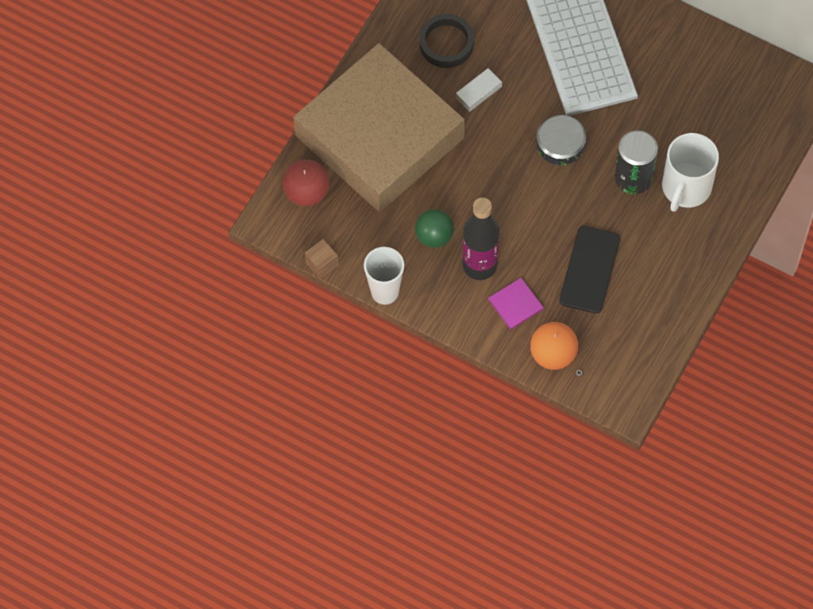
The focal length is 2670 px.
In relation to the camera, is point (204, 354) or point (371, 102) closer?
point (371, 102)

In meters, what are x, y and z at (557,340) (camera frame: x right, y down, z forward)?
(0.251, 0.060, 4.429)

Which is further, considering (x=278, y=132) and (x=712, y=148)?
(x=278, y=132)

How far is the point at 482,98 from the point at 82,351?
3.864 feet

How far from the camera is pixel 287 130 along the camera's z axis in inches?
221.23

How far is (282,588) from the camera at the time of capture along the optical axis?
5.217 m

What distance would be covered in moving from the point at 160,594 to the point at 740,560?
3.731 feet

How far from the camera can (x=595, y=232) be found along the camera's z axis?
4.579 meters

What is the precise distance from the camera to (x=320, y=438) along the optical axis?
5.341 metres

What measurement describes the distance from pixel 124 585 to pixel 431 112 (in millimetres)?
1232

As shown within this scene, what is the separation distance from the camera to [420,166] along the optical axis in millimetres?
4597

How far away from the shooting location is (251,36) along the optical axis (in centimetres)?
571.1

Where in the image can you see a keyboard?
(583, 54)

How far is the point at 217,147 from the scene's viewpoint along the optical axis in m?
5.605

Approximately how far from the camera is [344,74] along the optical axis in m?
4.634

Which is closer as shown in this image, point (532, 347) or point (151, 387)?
point (532, 347)

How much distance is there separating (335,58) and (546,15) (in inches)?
40.48

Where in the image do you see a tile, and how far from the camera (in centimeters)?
(515,304), 452.7 centimeters

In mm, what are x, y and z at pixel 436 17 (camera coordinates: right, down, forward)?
(53, -511, 4733)
